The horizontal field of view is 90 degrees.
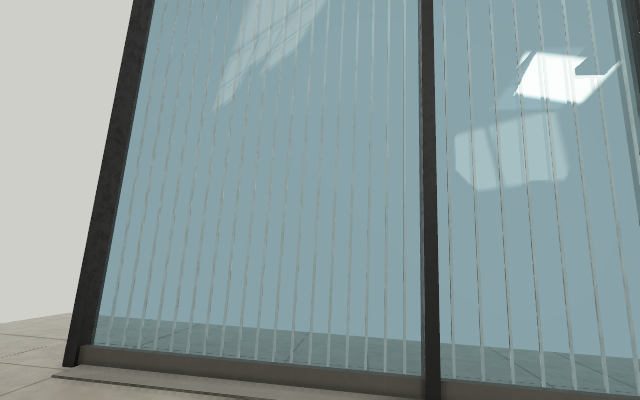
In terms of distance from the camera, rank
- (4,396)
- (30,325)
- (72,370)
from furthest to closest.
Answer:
(30,325) → (72,370) → (4,396)

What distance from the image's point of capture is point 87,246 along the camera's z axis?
1.61 meters

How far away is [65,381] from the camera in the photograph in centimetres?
133.9

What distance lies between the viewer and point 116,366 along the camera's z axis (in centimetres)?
149.5

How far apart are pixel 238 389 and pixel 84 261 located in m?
1.00

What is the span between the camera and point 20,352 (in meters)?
1.68

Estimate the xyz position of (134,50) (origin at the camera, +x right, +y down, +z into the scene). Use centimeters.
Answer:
(-106.1, -85.5, 184.0)

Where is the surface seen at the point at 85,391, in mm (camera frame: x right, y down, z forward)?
(-914, 746, 1253)

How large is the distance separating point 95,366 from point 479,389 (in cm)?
170.3

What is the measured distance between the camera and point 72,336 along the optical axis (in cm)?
152.9

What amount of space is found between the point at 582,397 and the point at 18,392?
2.16 m

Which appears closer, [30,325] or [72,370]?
[72,370]

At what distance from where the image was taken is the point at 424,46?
1613 mm

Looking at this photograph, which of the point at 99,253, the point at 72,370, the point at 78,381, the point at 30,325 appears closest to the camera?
the point at 78,381

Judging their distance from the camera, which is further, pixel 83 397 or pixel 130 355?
pixel 130 355

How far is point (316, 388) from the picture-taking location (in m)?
1.37

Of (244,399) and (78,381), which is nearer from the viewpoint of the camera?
(244,399)

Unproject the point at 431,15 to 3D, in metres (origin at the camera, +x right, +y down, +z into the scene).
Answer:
(0.570, -0.943, 1.644)

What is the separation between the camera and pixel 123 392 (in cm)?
126.2

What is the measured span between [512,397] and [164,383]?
1417 millimetres

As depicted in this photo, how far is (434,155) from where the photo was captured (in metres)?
1.50

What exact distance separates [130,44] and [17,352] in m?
1.76

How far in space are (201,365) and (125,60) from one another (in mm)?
1677
